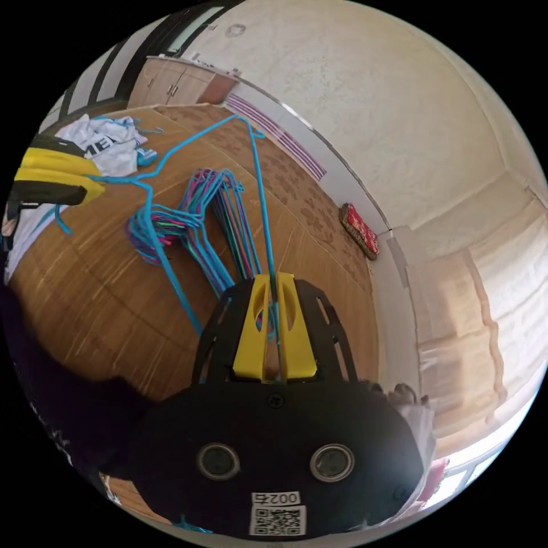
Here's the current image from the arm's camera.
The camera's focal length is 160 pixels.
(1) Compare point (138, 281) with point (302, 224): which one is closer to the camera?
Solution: point (138, 281)
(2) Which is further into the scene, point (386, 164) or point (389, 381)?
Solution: point (386, 164)
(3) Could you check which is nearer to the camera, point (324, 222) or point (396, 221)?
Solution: point (324, 222)
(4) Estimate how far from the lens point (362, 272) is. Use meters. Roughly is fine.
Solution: approx. 1.27 m
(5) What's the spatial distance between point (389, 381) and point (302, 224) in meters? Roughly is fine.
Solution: approx. 1.25 m
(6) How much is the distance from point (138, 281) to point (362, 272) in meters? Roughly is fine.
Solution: approx. 1.44 m
